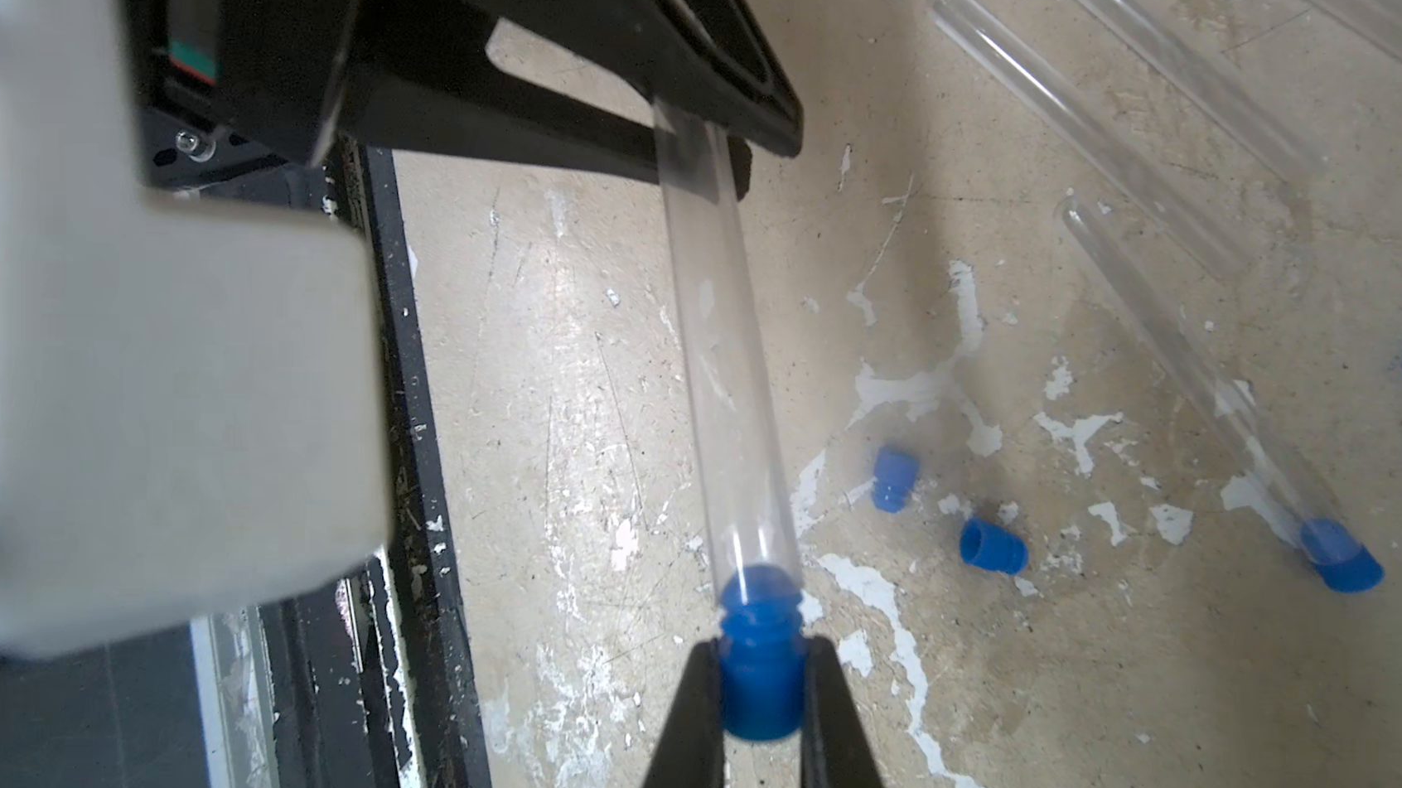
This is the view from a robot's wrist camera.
the stopper span across - 1.3 centimeters.
